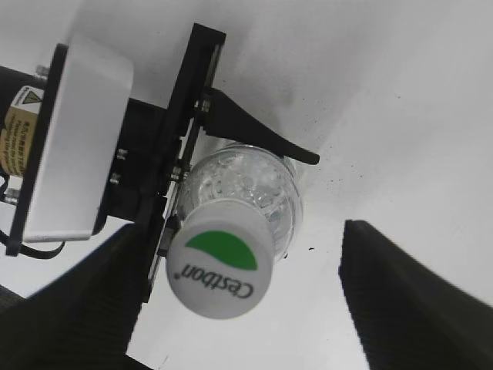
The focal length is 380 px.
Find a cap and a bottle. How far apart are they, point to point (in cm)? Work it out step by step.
Cap: at (219, 261), depth ~ 10.8 cm
Bottle: at (240, 210), depth ~ 11.6 cm
Offset across the image ~ 1.5 cm
Depth offset = 11.6 - 10.8 = 0.8 cm
Straight-line distance = sqrt(offset across the image**2 + depth offset**2) = sqrt(1.5**2 + 0.8**2) = 1.7 cm
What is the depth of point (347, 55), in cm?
26.2
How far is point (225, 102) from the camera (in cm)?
19.9
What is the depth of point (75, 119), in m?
0.124
